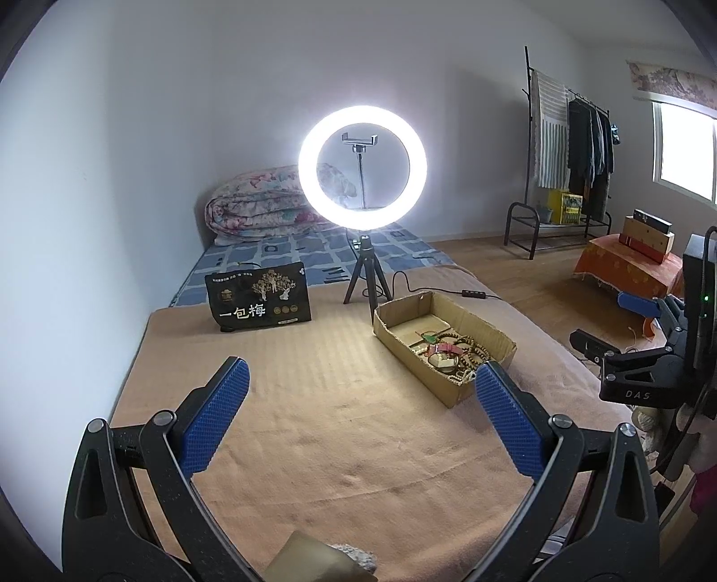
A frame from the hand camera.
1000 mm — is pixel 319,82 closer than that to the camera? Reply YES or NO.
NO
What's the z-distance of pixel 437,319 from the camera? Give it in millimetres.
Maybe 628 mm.
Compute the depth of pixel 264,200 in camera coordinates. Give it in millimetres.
Its depth is about 1210 mm.
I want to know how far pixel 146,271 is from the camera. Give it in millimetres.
629 mm or so.
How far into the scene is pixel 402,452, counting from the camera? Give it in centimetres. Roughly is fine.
Depth: 34 cm.
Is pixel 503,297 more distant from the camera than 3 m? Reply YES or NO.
NO
